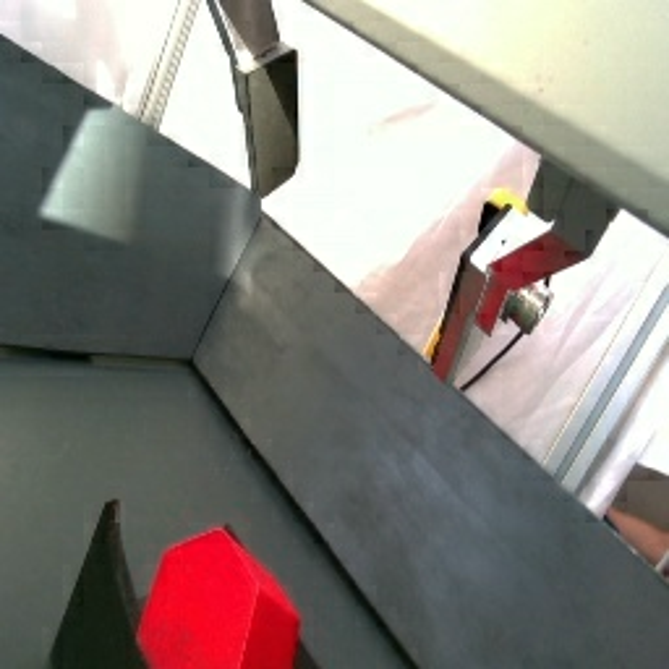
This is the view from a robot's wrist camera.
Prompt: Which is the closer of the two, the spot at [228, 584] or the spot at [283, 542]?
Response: The nearer one is the spot at [228, 584].

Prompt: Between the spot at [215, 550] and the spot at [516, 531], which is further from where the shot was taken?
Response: The spot at [516, 531], I'd say.

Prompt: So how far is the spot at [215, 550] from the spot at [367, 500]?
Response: Around 249 mm.

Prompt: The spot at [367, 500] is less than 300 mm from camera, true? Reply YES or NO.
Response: NO

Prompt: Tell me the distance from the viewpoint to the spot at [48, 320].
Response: 358 mm, roughly.

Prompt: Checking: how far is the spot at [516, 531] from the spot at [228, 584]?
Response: That's roughly 316 mm.

